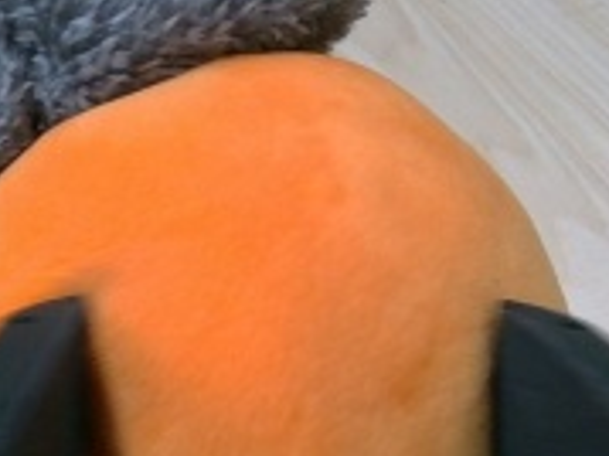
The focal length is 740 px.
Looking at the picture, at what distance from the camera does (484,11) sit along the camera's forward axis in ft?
1.08

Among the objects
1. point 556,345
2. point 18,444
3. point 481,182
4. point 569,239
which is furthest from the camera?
point 569,239

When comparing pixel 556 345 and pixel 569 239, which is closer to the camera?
pixel 556 345

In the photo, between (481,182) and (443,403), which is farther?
(481,182)

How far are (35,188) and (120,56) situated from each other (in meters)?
0.04

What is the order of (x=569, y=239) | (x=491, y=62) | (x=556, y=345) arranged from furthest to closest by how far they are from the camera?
(x=491, y=62), (x=569, y=239), (x=556, y=345)

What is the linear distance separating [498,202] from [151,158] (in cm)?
5.2

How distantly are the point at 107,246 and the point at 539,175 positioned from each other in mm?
198

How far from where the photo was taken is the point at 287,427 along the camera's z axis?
8.3 centimetres

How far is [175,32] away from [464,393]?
0.264 feet

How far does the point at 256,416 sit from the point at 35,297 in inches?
1.24

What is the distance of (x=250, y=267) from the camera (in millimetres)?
90

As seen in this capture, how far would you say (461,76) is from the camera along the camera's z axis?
0.30 metres

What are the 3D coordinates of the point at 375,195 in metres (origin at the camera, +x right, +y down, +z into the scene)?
(0.009, -0.004, 0.097)

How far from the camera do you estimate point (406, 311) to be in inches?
3.64

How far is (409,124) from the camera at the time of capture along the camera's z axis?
11.1 cm

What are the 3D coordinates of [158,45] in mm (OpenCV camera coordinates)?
(-26, -32, 132)

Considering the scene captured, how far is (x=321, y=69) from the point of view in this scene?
11.6cm

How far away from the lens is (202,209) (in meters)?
0.09

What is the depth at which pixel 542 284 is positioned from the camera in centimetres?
11.4

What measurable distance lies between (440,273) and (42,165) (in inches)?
2.39

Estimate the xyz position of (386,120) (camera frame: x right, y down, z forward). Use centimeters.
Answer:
(1.1, -1.5, 10.7)
